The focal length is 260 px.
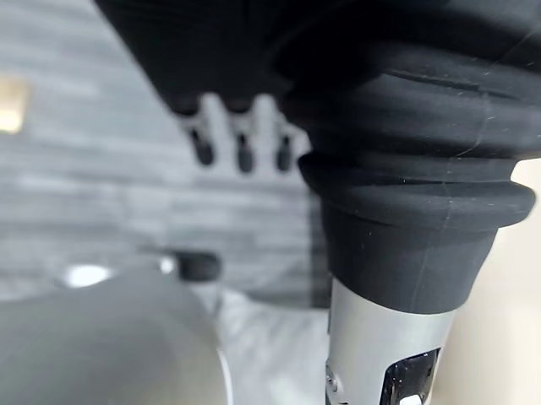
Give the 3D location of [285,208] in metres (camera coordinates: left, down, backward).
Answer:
(-0.022, -0.022, -0.660)

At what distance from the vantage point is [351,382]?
0.361 feet

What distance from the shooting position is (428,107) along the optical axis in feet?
0.200

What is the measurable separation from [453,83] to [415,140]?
0.046 ft

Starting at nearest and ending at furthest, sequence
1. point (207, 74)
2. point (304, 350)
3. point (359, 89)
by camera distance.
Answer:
point (359, 89), point (207, 74), point (304, 350)

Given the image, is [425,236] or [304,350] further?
[304,350]

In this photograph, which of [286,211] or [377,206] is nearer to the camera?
[377,206]

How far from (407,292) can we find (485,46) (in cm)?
7.0

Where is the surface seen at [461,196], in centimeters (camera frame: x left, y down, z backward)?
(-5.0, -0.6, -7.2)

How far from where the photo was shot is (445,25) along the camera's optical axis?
0.051 meters

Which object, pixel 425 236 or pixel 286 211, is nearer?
pixel 425 236

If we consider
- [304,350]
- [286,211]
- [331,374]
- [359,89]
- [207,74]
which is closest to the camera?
[359,89]

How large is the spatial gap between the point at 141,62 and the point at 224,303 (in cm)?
52.5

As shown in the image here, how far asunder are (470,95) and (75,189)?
0.676 meters

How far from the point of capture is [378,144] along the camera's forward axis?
69 millimetres

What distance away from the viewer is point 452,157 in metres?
0.069

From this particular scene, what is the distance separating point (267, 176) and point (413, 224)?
596 millimetres

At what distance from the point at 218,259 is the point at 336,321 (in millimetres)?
506

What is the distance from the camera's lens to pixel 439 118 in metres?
0.062

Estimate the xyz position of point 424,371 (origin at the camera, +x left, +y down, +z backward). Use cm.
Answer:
(-6.1, 6.3, -10.9)

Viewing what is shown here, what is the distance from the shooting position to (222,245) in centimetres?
60.1

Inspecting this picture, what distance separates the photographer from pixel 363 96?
0.208 feet

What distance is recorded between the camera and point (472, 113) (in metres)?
0.062
